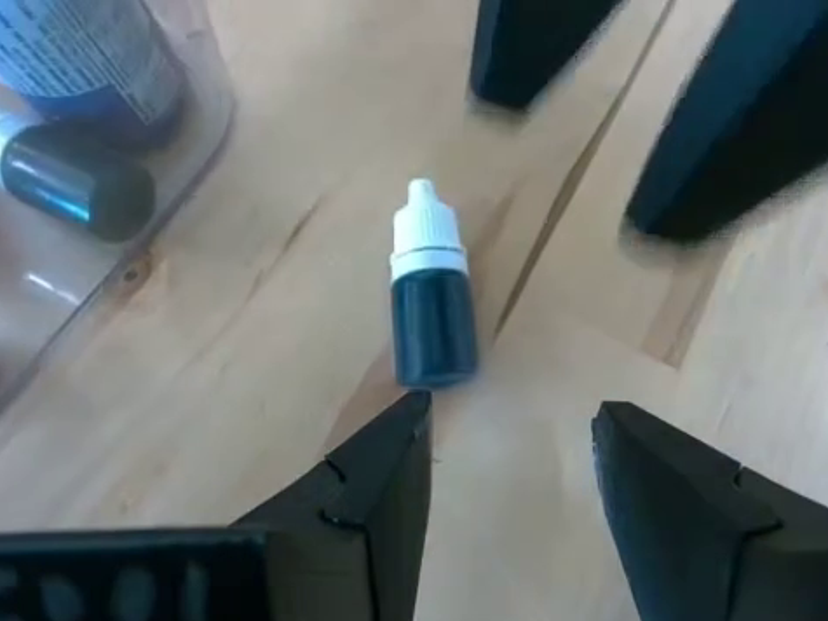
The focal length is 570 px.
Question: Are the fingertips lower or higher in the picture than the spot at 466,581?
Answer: higher

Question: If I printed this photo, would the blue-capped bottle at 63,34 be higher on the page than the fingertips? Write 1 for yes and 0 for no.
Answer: 1

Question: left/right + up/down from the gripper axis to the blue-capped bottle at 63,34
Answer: 96 mm to the left; 72 mm up

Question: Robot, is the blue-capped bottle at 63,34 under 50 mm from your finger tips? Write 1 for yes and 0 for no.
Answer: 0

